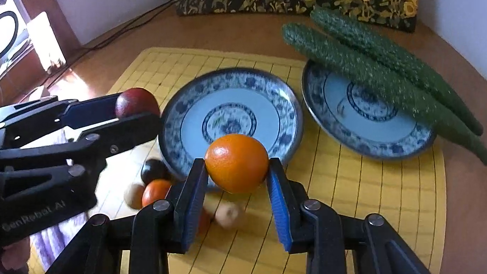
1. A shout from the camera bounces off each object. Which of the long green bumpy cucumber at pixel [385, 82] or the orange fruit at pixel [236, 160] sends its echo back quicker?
The orange fruit
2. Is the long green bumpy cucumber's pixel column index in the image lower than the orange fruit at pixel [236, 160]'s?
No
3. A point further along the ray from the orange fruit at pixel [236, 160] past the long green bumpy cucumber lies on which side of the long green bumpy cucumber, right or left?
Right
